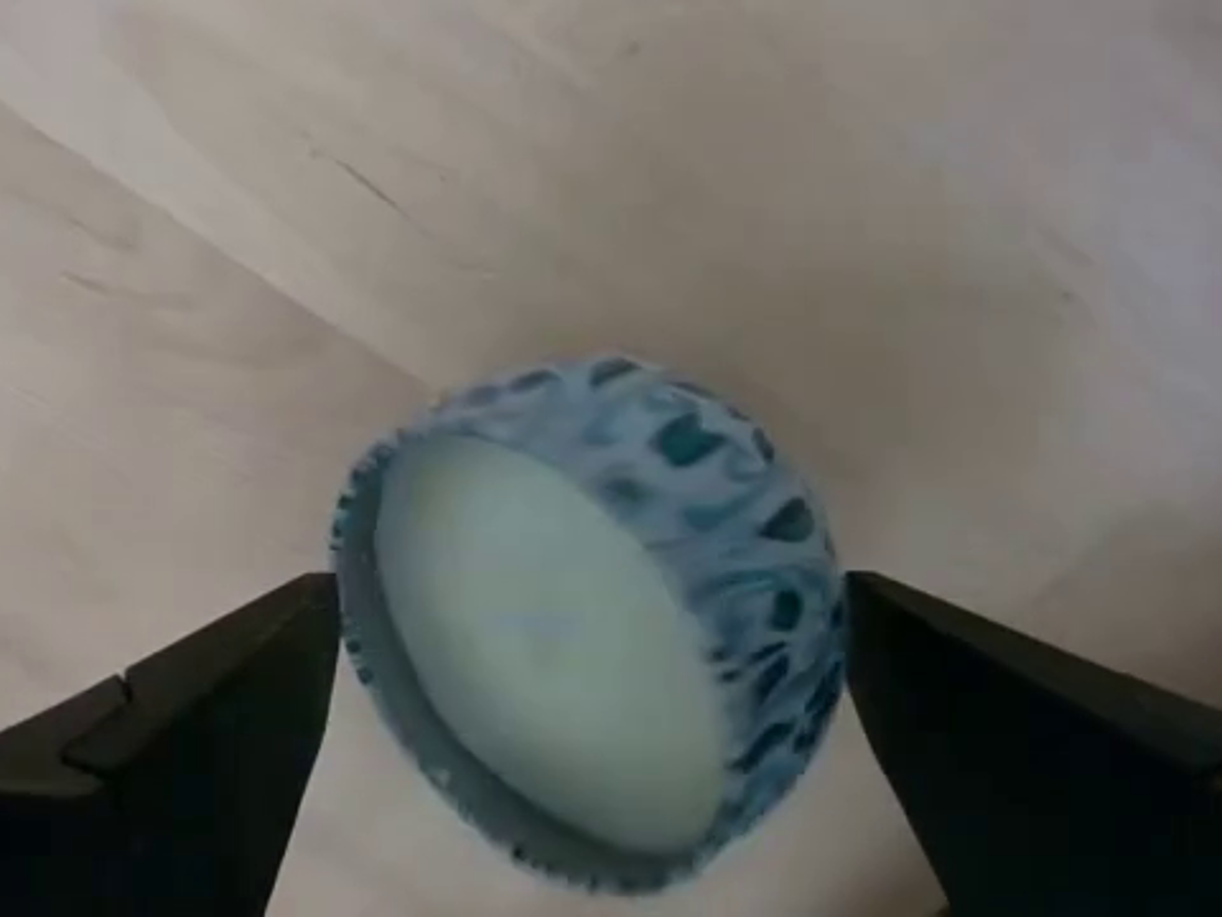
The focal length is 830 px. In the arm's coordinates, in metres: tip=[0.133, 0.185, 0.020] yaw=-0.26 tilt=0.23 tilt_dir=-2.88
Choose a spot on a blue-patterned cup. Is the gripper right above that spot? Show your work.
Blue-patterned cup: at (591, 635)
Where the gripper would land: (582, 605)
Offset right in the image ≈ 0.002 m
Offset up in the image ≈ 0.001 m
Image right, in the arm's axes = (cos(yaw), sin(yaw)) = (cos(-0.26), sin(-0.26)) = (0.966, -0.257)
Image up, in the arm's axes = (-sin(yaw), cos(yaw)) = (0.257, 0.966)
Move = offset right · image right + offset up · image up = 0.002 · (0.966, -0.257) + 0.001 · (0.257, 0.966) = (0.002, 0.000) m
Goal = tip + move = (0.133, 0.185) + (0.002, 0.000) = (0.135, 0.185) m
Distance to move = √(0.002² + 0.000²) = 0.002 m
Lined up (within 0.02 m)? 0.002 < 0.02, so yes
